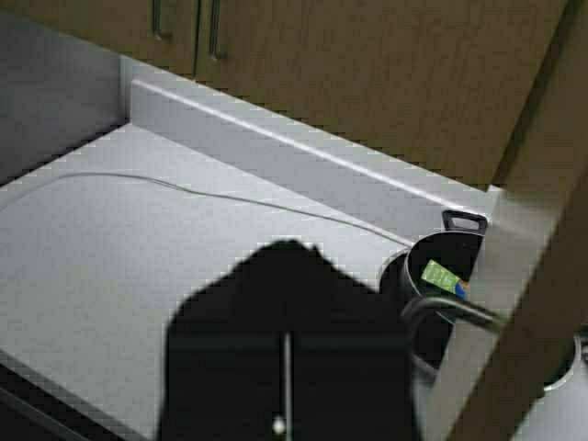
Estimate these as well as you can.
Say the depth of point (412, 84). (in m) 0.563 metres.
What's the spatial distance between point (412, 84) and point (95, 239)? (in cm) 55.1 centimetres.
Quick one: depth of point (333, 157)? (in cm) 99.5 centimetres.
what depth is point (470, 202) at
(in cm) 91.4 centimetres.
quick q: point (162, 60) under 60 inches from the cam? Yes.
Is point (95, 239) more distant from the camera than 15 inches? Yes.
